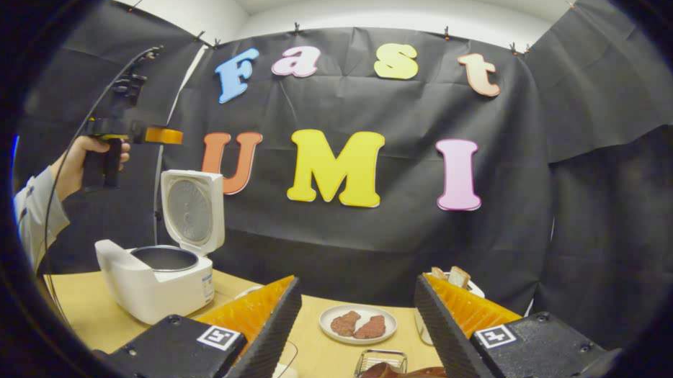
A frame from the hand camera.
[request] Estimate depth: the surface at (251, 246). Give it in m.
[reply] 0.899 metres
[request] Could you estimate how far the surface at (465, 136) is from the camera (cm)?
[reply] 80.7 centimetres
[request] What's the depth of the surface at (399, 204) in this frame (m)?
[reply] 0.821 metres
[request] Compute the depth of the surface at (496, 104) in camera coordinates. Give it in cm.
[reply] 79.0 centimetres
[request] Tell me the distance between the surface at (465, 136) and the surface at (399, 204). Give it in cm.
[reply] 42.0 centimetres
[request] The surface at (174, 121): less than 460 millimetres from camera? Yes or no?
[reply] no
